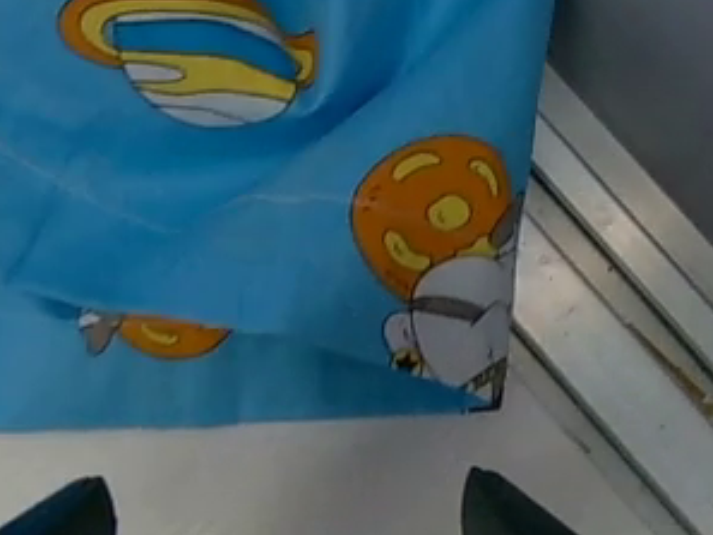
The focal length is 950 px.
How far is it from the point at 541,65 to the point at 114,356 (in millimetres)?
115

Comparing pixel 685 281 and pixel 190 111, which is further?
pixel 685 281

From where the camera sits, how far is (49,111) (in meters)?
0.204

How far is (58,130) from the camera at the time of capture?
8.05 inches

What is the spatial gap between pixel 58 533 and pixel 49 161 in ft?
0.361

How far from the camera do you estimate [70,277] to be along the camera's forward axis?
0.667 feet

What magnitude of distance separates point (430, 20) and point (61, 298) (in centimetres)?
9.9

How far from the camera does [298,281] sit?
7.62 inches

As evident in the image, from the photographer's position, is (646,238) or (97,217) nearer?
(97,217)

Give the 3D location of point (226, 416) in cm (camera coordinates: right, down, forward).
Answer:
(-3.1, 3.5, 22.2)

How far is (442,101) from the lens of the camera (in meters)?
0.201

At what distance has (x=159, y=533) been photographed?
0.222m

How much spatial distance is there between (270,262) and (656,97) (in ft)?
0.295

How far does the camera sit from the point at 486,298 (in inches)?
7.69

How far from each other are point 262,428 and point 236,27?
0.298 ft

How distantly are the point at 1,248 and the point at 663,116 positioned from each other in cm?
14.6

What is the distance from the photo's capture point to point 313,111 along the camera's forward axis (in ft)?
0.672

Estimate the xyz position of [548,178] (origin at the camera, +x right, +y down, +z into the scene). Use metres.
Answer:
(0.046, -0.021, 0.233)

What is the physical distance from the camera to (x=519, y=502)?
0.416 ft

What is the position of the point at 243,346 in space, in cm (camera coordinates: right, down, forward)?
(-2.7, 1.9, 22.2)

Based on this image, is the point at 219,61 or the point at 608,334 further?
the point at 608,334
